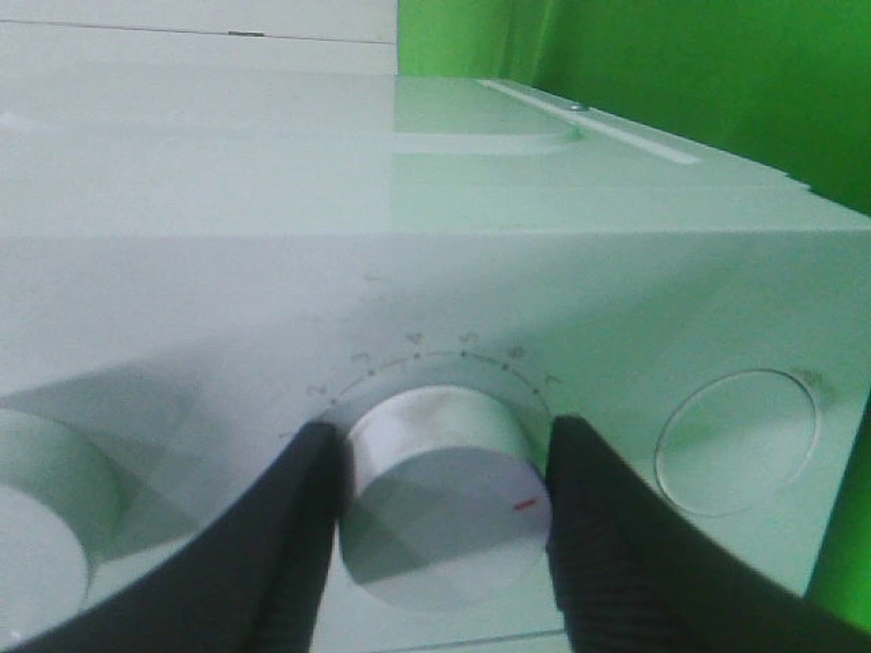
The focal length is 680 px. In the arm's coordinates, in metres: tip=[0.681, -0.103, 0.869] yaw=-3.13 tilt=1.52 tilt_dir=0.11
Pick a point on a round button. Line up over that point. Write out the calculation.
Round button: at (741, 437)
Where the gripper would land: (437, 478)
Error right in the image ≈ -0.007 m (measured parallel to the ground, though from here the point appears right of the landing spot)
Error up in the image ≈ 0.002 m
Image right, in the arm's axes = (cos(yaw), sin(yaw)) = (cos(-3.13), sin(-3.13)) = (-1.000, -0.012)
Image up, in the arm's axes = (-sin(yaw), cos(yaw)) = (0.012, -1.000)
Move = error right * image right + error up * image up = -0.007 * (-1.000, -0.012) + 0.002 * (0.012, -1.000) = (0.007, -0.002) m
Target = tip + move = (0.681, -0.103) + (0.007, -0.002) = (0.688, -0.105) m
Distance to move = sqrt(0.007^2 + (-0.002)^2) = 0.007 m
Lined up before the move (within 0.02 m)? 0.007 < 0.02, so yes
